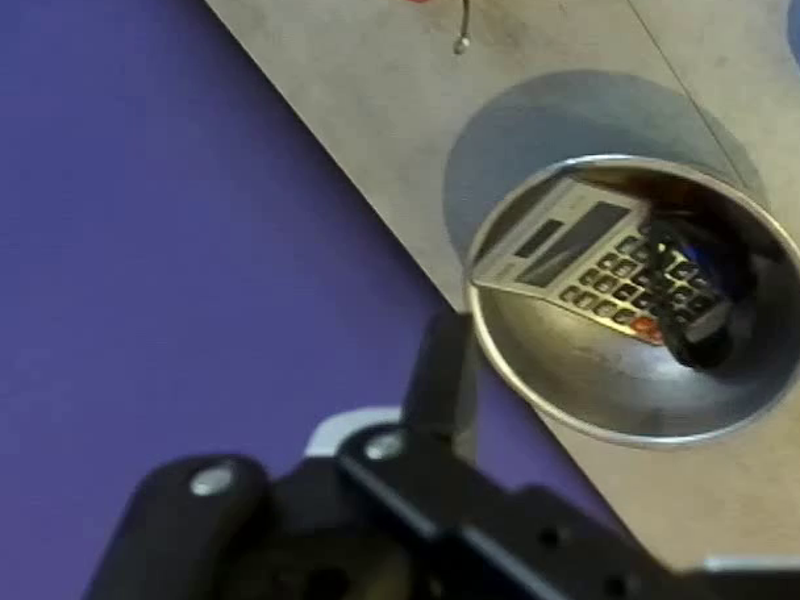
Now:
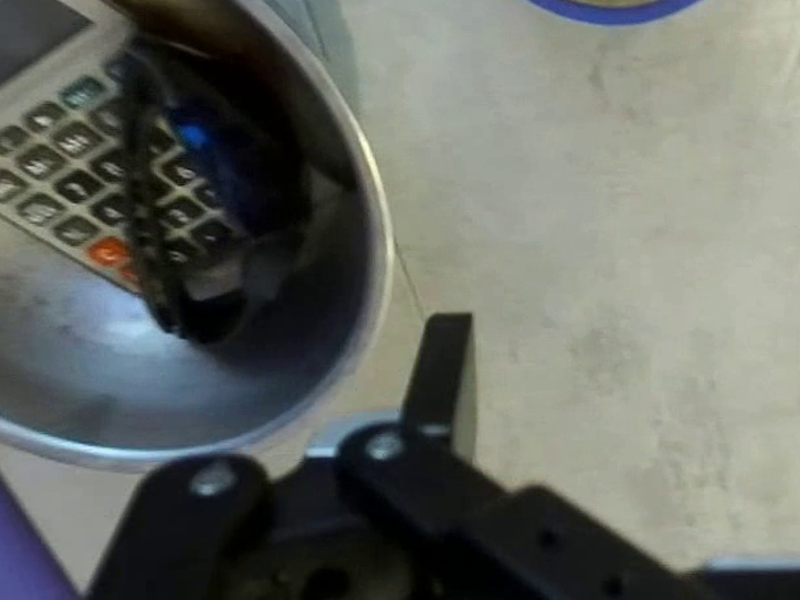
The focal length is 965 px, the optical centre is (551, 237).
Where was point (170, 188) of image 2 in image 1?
[674, 283]
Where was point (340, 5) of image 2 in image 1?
[747, 153]
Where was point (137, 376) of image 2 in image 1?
[670, 394]
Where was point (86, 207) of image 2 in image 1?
[629, 302]
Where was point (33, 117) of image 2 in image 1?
[602, 262]
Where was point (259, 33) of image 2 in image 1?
[715, 191]
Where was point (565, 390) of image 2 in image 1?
out of view
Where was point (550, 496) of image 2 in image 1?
on the gripper
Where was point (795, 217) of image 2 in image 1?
out of view
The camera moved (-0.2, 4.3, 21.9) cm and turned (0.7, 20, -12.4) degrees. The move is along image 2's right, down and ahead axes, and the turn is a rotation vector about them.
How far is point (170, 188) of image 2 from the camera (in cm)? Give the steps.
Match in image 1: (674, 283)
Lens distortion: small
With the camera's turn undone = (674, 283) rotated by (-0.7, -20, 12.4) degrees = (321, 285)
Parallax in x = 321 - 170 = 151 px
Pixels from centre = 321 - 551 = -230 px
Depth = (focal length * move right - pixels from centre * move ahead) / parallax = (965 * (-0.2) - (-230) * 21.9) / 151 = (-193 - (-5037)) / 151 = 4844 / 151 = 32.1 cm
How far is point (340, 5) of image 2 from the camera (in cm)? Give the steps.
Match in image 1: (747, 153)
Lens distortion: small
With the camera's turn undone = (747, 153) rotated by (-0.7, -20, 12.4) degrees = (421, 173)
Parallax in y = 173 - 5 = 168 px
Pixels from centre = 173 - 237 = -64 px
Depth = (focal length * move down - pixels from centre * move ahead) / parallax = (965 * 4.3 - (-64) * 21.9) / 168 = (4149.5 - (-1401.6)) / 168 = 5551.1 / 168 = 33.0 cm
